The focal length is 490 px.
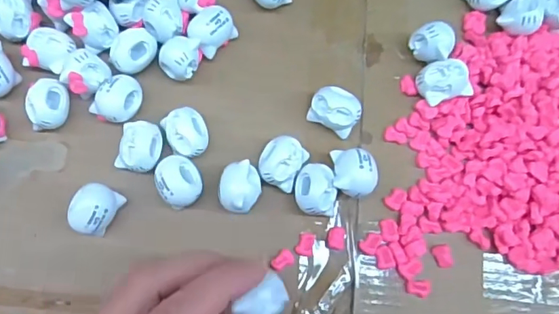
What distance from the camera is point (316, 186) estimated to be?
0.807 ft

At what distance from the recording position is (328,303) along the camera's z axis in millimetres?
255

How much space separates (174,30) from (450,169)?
0.543ft

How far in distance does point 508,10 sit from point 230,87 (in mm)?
159

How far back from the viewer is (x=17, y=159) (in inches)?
9.49

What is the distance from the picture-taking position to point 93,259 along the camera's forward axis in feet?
0.774

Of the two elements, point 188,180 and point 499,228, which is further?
point 499,228

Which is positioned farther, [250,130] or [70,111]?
[250,130]

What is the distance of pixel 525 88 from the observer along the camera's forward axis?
0.934ft

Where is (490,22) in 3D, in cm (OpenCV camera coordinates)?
(11.8, -7.7, 29.9)

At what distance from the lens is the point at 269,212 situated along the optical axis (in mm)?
260

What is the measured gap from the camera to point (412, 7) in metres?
0.299

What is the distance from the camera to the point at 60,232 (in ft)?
0.775

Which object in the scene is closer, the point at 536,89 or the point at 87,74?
the point at 87,74

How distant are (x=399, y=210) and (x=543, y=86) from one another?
10.4cm

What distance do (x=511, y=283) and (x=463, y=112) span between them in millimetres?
94

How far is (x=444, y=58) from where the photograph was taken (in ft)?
0.880

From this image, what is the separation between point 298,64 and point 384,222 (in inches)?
3.87

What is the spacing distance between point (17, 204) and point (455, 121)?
0.237 m

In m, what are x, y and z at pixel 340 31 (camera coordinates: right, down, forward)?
(0.034, -0.072, 0.290)

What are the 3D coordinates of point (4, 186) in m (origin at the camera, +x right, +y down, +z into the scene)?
(-0.143, 0.015, 0.237)
